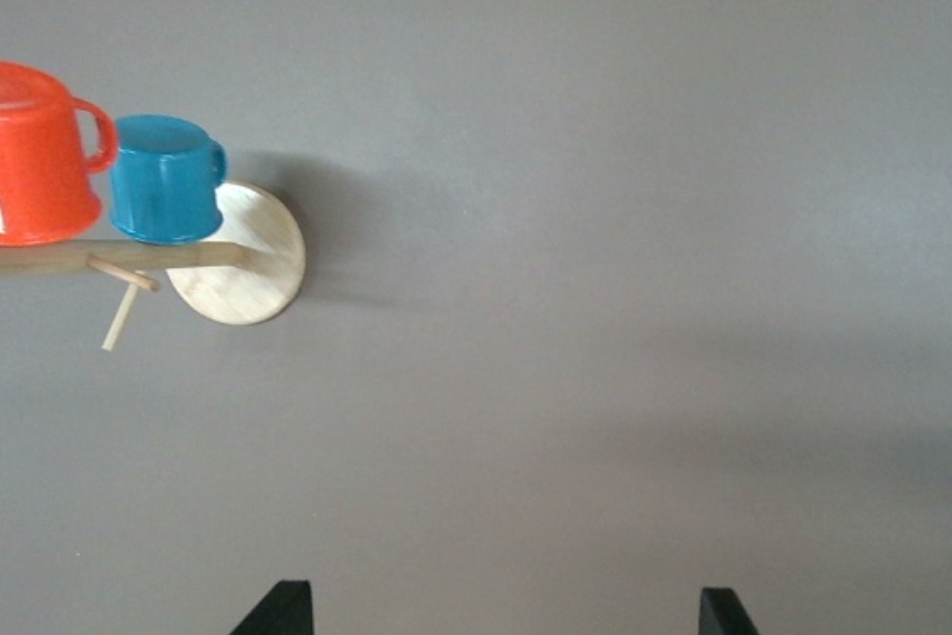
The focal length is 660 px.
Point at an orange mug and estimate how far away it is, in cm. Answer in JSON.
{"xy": [51, 202], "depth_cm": 34.1}
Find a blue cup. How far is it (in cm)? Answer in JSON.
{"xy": [167, 172], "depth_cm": 44.8}
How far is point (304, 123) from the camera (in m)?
0.592
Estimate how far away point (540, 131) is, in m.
0.587
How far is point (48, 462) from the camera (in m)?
0.662
